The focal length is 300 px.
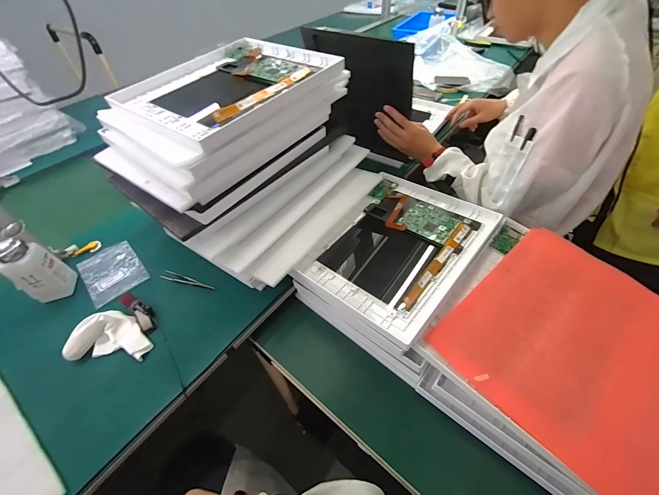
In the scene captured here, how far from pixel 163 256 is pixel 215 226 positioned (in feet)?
0.692

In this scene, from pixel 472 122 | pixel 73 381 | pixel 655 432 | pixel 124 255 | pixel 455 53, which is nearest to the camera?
pixel 655 432

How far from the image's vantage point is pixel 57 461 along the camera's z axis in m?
0.389

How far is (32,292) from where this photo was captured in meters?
0.506

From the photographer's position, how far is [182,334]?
18.86 inches

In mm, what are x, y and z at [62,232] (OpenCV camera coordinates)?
(-814, -46, 904)

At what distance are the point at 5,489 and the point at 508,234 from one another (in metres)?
0.796

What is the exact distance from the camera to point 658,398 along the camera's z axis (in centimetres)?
34.4

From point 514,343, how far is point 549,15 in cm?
55.9

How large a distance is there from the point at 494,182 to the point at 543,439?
435 millimetres

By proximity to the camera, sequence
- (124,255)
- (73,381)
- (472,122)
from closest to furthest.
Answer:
(73,381) → (124,255) → (472,122)

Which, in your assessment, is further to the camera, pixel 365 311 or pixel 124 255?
pixel 124 255

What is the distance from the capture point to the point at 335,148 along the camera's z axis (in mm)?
602

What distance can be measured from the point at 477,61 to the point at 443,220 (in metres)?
0.961

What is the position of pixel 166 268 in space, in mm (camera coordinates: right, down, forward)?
(-317, 40, 576)

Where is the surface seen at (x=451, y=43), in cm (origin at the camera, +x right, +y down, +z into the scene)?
(48.1, -80.0, 117.1)

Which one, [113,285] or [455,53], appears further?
[455,53]

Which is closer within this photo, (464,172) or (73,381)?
(73,381)

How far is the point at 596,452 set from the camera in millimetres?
327

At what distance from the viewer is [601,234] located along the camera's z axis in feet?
2.455

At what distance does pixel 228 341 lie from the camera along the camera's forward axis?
47.3 cm

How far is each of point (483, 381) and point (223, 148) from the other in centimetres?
45.5

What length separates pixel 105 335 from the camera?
48.1cm
